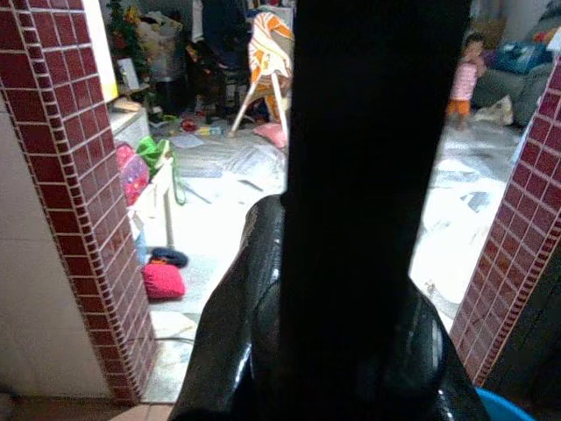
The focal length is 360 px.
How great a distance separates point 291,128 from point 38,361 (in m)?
1.036

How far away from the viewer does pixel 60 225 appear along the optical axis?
634mm

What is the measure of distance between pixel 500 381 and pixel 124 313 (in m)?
0.921

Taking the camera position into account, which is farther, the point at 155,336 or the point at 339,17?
the point at 155,336

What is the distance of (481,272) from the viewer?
35.37 inches

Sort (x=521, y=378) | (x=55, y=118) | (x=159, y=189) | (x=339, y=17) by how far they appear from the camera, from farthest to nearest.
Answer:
(x=159, y=189) → (x=521, y=378) → (x=55, y=118) → (x=339, y=17)

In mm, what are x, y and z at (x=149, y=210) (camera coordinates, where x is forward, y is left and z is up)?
(1051, 390, -9)

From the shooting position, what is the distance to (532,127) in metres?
0.735

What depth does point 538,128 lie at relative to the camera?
2.353 ft

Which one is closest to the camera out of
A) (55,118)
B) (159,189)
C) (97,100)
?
(55,118)

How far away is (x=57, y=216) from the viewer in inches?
24.53

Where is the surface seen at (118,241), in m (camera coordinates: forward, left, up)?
(0.770, 0.352, -0.073)

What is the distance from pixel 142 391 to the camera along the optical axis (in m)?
0.896

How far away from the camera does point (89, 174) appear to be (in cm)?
64.7

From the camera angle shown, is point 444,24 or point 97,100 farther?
point 97,100

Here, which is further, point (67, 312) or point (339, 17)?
point (67, 312)

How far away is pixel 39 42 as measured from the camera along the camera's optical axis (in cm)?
50.1

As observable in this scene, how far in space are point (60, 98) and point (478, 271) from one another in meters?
0.979

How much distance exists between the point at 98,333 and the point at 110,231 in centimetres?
23.3

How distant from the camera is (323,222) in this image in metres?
0.054

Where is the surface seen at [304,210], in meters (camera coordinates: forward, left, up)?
(0.055, -0.003, 0.000)

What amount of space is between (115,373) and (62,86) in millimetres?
641

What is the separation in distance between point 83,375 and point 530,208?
107.3 cm
